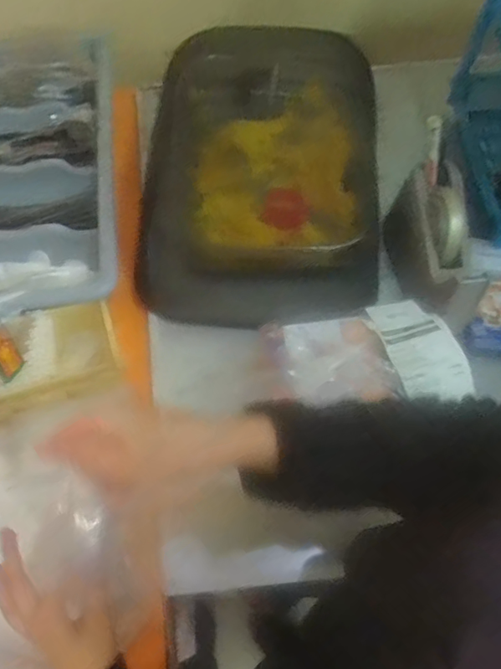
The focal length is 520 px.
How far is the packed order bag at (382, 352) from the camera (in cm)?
52.5
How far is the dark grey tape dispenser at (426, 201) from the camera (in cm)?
62.8
